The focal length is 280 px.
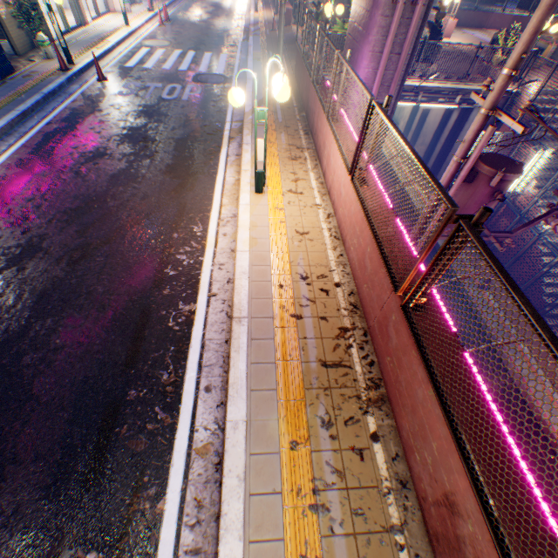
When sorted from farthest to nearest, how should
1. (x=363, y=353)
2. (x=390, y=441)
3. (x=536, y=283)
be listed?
1. (x=536, y=283)
2. (x=363, y=353)
3. (x=390, y=441)

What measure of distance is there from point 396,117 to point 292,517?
2921cm

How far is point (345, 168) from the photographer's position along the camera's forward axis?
4.85 m

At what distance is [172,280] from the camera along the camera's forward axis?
185 inches

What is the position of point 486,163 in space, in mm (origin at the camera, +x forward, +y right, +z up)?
(5328, 3954, 2206)

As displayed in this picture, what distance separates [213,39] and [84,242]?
16792 mm

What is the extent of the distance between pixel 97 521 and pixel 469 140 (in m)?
7.39

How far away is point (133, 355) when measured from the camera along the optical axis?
12.6 feet

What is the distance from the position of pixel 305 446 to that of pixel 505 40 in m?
19.3

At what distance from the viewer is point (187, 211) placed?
5895 mm

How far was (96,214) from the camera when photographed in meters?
5.62

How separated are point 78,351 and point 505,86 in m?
7.38

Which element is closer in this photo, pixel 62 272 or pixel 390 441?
pixel 390 441

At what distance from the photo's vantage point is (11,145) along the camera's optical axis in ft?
23.3

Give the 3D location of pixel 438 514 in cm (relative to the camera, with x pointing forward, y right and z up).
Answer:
(249, 143, -210)

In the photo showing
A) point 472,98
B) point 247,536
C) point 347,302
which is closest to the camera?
point 247,536

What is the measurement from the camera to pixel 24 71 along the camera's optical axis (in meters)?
9.96

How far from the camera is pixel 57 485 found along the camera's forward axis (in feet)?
9.51

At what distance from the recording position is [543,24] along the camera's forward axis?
3.75 meters

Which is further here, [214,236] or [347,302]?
[214,236]

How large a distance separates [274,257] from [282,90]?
2628 millimetres

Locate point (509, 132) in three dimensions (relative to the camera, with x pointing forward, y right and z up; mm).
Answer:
(13344, 11029, 7026)

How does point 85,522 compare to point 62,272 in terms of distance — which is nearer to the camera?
point 85,522
